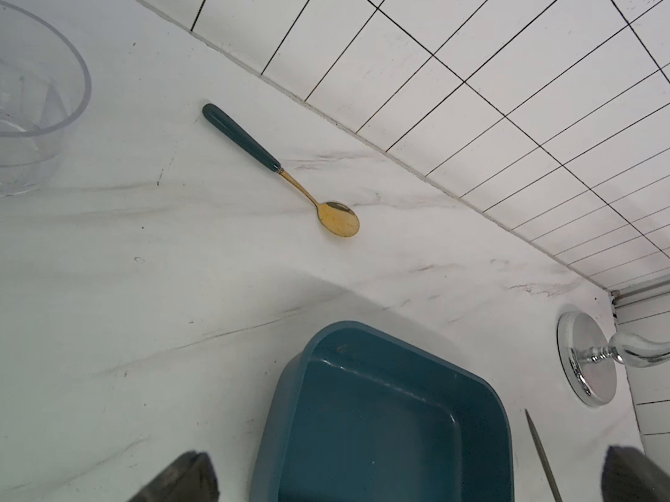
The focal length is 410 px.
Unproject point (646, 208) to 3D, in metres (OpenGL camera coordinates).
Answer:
(0.509, 0.065, -0.607)

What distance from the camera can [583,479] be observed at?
56.2 cm

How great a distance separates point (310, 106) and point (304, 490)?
39.7 centimetres

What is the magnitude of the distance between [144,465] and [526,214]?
60.0cm

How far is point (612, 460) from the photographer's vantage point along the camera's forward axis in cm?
9.0

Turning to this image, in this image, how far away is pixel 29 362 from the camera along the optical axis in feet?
0.944

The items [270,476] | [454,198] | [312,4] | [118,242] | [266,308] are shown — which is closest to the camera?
[270,476]

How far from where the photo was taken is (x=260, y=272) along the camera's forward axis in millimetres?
395

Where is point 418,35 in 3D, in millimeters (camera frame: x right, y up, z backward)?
(92, 220, -433)

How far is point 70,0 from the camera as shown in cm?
38.5

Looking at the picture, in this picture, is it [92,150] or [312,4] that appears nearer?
[92,150]

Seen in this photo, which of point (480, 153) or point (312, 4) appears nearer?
point (312, 4)

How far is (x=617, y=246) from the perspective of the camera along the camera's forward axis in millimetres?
697

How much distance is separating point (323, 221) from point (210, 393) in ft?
0.631

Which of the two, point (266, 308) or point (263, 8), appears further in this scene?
point (263, 8)

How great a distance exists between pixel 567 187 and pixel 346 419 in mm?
468

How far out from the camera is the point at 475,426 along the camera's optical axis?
43.3 centimetres

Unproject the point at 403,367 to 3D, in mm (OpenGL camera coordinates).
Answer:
(70, -106, -402)

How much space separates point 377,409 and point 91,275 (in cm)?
26.4

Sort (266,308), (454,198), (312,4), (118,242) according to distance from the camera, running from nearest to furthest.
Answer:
(118,242), (266,308), (312,4), (454,198)

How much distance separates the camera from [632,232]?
65.7 cm

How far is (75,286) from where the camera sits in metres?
0.315

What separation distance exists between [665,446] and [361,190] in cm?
74.5
